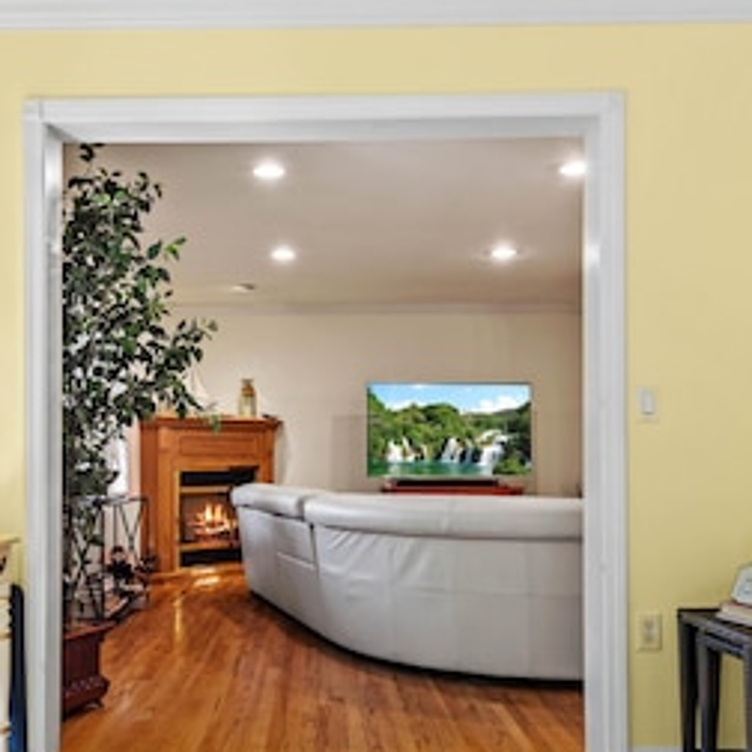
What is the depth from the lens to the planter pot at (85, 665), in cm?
330.1
